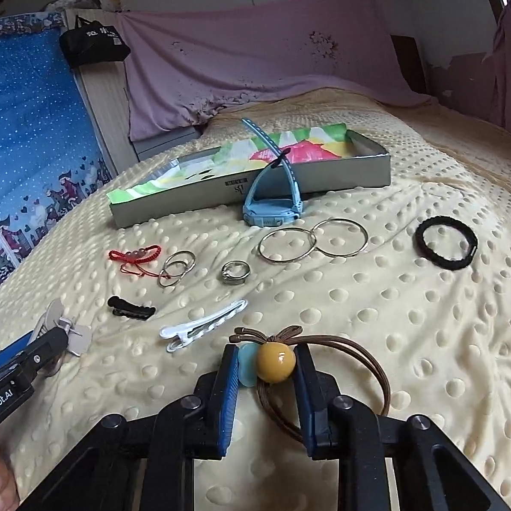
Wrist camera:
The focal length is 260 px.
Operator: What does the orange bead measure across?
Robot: Something like 1.6 cm.
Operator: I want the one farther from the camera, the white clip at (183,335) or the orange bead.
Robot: It's the white clip.
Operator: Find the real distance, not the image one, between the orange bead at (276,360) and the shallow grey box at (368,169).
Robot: Close to 21.9 cm.
